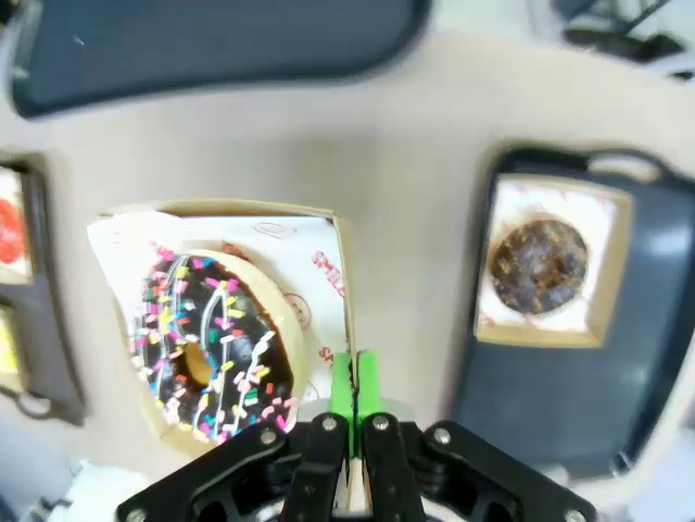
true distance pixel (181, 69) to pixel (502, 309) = 366 millimeters
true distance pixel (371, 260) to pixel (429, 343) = 97 millimeters
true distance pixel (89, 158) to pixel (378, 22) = 327 millimeters
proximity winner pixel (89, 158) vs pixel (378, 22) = Pixel (378, 22)
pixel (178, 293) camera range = 156 millimeters
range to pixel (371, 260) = 347 millimeters
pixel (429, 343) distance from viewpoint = 365 millimeters
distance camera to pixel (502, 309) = 327 millimeters
